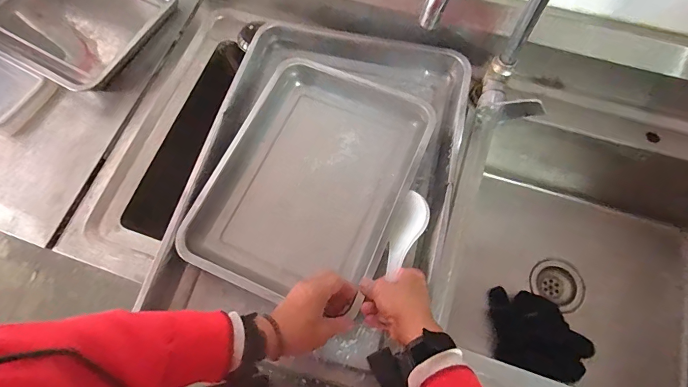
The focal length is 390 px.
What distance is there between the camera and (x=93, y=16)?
1014 millimetres

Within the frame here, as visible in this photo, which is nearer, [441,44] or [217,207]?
[217,207]

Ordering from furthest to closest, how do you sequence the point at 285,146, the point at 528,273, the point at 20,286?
1. the point at 20,286
2. the point at 528,273
3. the point at 285,146

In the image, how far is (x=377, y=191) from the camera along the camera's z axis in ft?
2.04

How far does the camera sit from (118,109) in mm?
707

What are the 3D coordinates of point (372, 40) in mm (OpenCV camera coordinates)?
(55, -292, 743)

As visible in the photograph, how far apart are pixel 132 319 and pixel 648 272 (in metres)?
0.97

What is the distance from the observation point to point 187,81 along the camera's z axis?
0.74 metres

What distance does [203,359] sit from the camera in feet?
1.30

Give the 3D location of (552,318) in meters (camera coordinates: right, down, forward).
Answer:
(0.398, 0.239, 0.747)

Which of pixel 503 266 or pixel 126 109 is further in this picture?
pixel 503 266

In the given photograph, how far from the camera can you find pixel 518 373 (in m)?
0.56

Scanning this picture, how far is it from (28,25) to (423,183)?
3.185 ft

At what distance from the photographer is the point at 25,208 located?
2.079 ft

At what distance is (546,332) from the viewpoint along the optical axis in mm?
742

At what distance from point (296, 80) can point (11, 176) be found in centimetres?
50.8

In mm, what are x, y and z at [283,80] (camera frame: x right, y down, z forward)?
(-108, -201, 692)

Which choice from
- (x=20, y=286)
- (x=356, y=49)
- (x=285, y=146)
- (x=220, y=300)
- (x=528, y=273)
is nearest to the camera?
(x=220, y=300)

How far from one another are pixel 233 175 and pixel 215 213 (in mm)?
68

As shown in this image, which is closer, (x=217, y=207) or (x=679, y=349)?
(x=217, y=207)

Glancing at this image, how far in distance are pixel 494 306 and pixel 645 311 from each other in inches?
12.67

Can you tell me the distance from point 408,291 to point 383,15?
50.6 centimetres

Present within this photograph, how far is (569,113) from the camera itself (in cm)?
66.8
